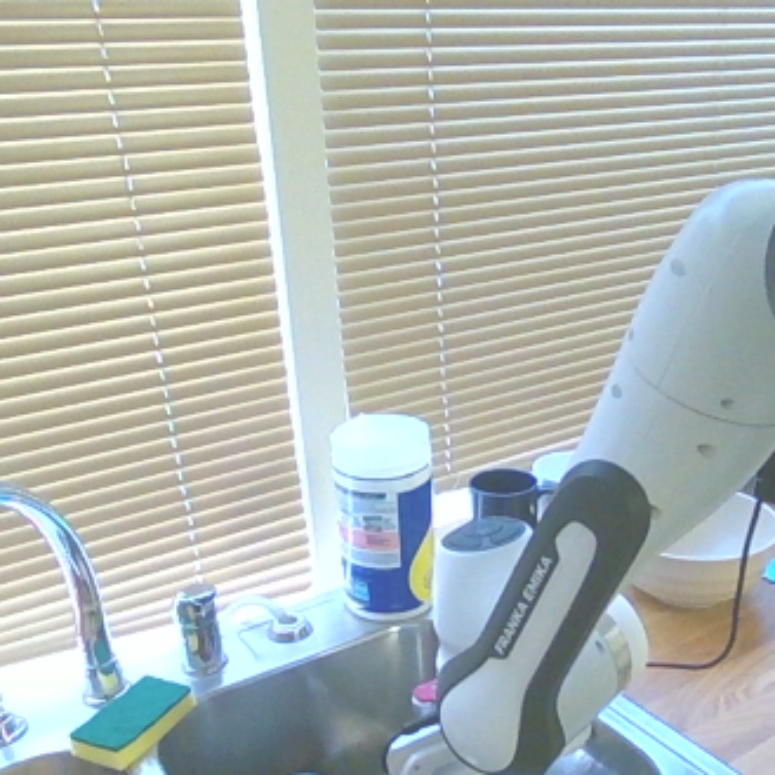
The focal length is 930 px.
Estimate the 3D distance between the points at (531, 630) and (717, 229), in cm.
26.1
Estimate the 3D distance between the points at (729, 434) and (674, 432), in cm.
2.9
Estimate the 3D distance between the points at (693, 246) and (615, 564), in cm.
18.3
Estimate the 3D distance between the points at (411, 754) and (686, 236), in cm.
46.8
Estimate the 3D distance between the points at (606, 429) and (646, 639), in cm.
21.7
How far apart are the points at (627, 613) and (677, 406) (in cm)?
22.2
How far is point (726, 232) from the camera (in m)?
0.482
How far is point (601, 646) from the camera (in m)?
0.668
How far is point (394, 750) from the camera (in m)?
0.772
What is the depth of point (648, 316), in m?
0.529
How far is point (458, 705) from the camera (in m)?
0.638
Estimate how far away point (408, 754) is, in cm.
77.3
